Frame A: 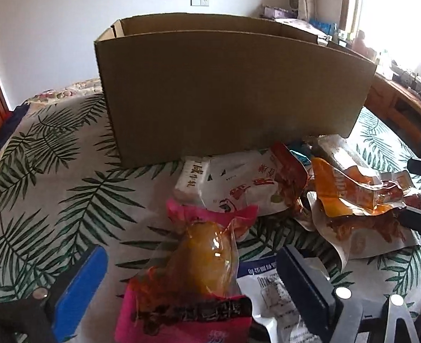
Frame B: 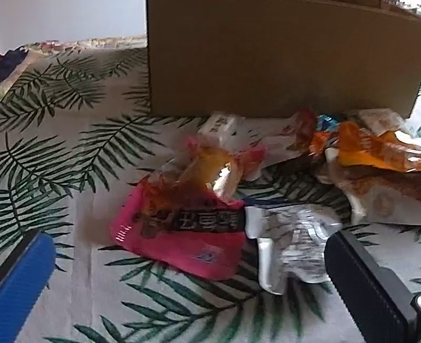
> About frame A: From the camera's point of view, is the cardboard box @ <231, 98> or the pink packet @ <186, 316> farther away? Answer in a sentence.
The farther one is the cardboard box.
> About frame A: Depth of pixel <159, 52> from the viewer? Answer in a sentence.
I'd estimate 130 mm.
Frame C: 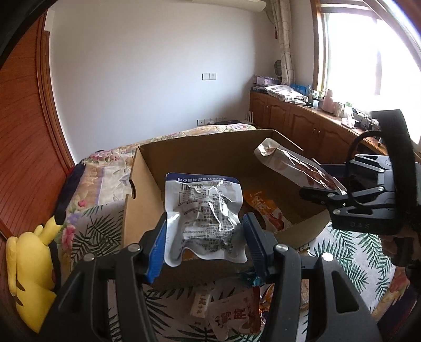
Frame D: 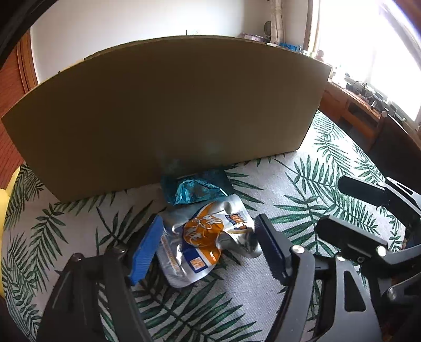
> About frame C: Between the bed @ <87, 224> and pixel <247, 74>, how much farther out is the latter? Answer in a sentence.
The gap is 1528 mm.
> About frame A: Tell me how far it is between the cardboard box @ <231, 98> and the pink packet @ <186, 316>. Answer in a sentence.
I get 163 mm.
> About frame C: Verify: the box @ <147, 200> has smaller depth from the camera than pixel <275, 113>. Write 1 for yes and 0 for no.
1
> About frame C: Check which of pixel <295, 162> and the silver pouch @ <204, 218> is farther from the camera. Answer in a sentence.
That's pixel <295, 162>.
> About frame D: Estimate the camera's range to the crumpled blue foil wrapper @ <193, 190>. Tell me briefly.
Roughly 129 mm.
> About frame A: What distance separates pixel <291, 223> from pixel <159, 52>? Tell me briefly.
Looks like 164 mm.
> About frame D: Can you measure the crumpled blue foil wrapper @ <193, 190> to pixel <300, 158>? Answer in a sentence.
It comes to 148 mm.
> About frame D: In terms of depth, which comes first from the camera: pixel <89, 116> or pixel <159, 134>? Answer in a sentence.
Pixel <89, 116> is in front.
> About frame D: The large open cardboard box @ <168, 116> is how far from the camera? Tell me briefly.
Maybe 101 mm.
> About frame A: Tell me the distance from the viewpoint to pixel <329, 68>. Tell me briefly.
Close to 176 mm.
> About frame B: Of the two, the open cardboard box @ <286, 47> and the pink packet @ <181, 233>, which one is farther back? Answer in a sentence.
That would be the open cardboard box.
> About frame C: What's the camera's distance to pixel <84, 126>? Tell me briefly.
About 1461 mm.
